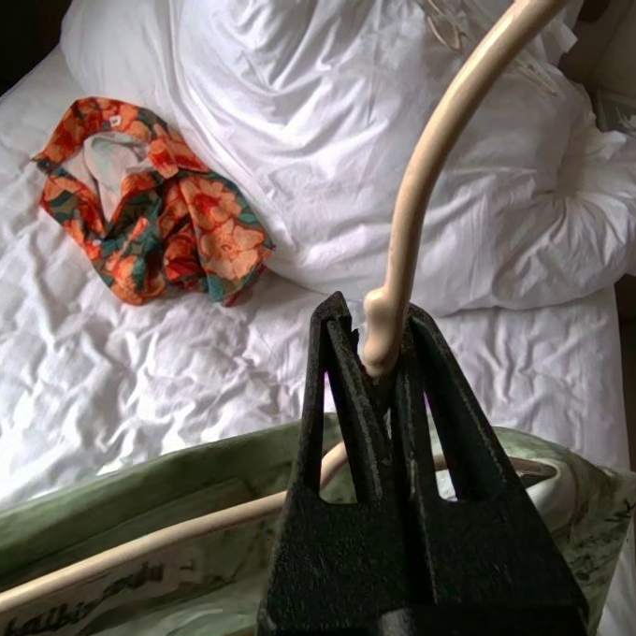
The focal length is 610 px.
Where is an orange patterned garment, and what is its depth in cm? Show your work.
Location: (154, 213)
Endpoints: (95, 268), (195, 156)
Apparent span = sqrt((195 - 95)^2 + (268 - 156)^2) = 150 px
Real span ≈ 22.8 cm
Depth = focal length * real span / apparent span = 610 * 22.8 / 150 = 92.7 cm
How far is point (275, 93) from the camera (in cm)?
84.9
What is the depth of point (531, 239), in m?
0.94
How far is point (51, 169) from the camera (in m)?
0.97
